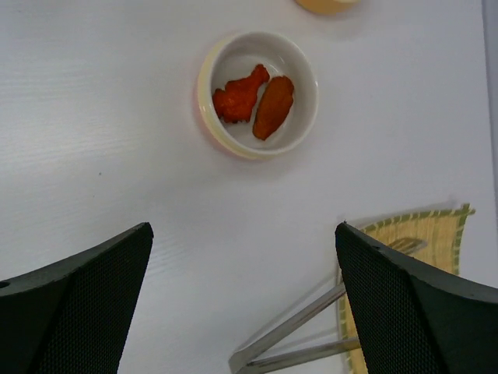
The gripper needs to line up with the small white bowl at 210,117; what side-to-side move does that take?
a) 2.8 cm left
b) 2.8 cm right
a
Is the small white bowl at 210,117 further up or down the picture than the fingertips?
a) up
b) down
a
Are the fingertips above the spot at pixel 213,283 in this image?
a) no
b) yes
b
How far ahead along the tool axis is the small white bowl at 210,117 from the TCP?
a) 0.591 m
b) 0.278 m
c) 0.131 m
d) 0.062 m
c
